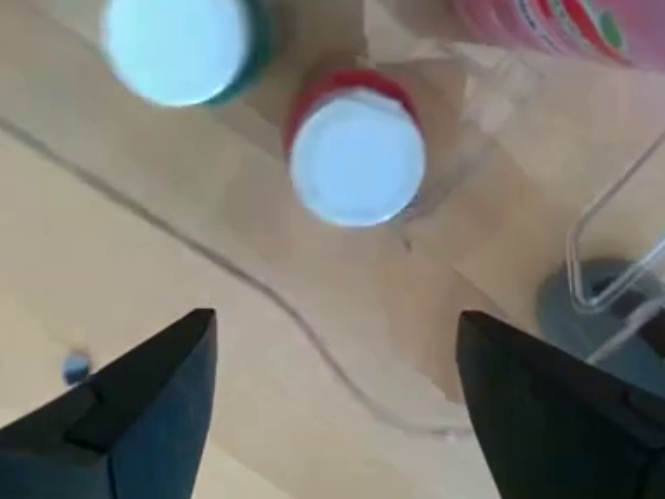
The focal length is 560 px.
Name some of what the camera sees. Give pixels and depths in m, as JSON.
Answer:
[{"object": "small red bottle", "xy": [357, 158], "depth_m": 0.113}]

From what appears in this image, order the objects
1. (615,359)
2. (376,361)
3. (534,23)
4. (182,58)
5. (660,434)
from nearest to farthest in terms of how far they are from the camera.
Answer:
(660,434)
(182,58)
(534,23)
(615,359)
(376,361)

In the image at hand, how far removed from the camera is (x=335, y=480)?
27.9 centimetres

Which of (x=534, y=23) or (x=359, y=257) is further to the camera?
(x=359, y=257)

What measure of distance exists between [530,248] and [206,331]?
0.174m

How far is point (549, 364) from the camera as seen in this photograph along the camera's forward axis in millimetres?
84

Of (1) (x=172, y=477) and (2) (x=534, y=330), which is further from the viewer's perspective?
(2) (x=534, y=330)

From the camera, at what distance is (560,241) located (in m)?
0.234

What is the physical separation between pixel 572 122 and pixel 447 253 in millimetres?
68

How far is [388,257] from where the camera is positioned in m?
0.234

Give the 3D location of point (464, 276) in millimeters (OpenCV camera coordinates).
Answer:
(54, 11, 238)

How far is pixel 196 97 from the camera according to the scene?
0.109 m

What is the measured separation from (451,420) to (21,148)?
22.0cm

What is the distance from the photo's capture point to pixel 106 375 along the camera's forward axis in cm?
7.5

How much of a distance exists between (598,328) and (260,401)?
0.474 feet

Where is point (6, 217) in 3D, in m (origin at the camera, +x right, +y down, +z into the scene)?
(-0.135, -0.013, 0.223)

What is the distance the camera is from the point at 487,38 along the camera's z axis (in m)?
0.185

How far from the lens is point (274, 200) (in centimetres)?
22.3
